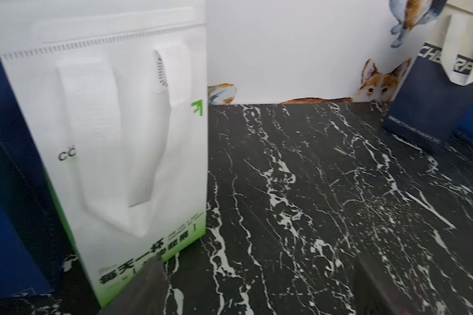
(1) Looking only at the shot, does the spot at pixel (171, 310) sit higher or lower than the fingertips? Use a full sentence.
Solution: In the shot, the spot at pixel (171, 310) appears lower than the fingertips.
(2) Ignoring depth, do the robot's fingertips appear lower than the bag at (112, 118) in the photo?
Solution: Yes.
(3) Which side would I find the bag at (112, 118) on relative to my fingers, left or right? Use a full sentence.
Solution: Aligning the TCP with the bag at (112, 118) requires a shift to the left.
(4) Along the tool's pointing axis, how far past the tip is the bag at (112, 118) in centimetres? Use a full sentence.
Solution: The forward distance from the fingertips along the gripper's axis to the bag at (112, 118) is 8.5 centimetres.
